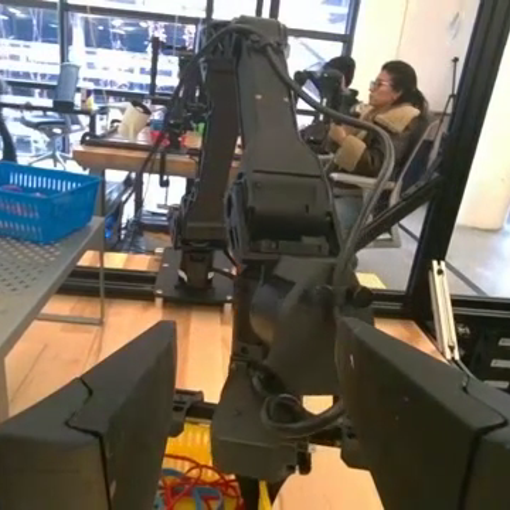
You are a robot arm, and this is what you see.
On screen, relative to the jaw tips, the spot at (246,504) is lower.
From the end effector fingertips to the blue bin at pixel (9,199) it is 43.2 centimeters.
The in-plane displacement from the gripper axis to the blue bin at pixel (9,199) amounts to 22.8 centimeters left and 4.6 centimeters down.
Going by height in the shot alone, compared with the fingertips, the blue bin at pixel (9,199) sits higher.
